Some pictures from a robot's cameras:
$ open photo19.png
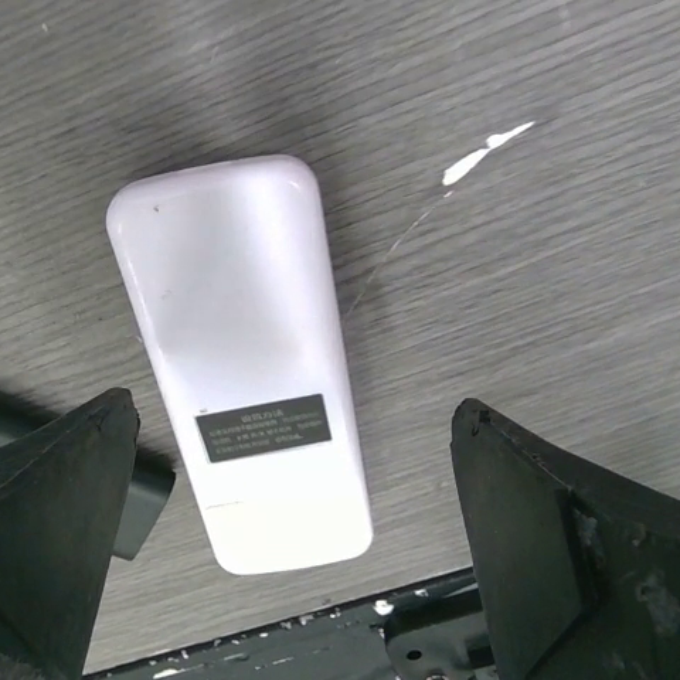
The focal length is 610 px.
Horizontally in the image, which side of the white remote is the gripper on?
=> Right.
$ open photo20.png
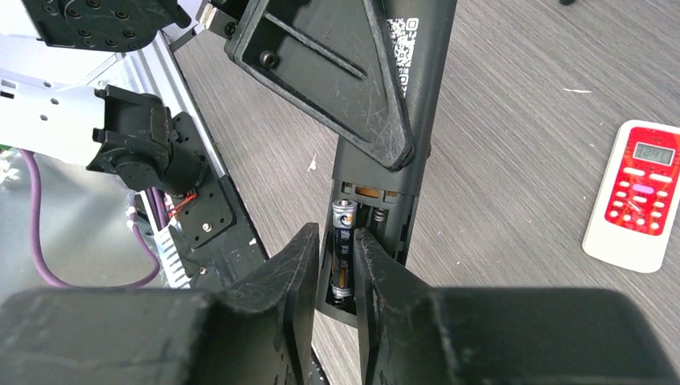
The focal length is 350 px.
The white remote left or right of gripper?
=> Right.
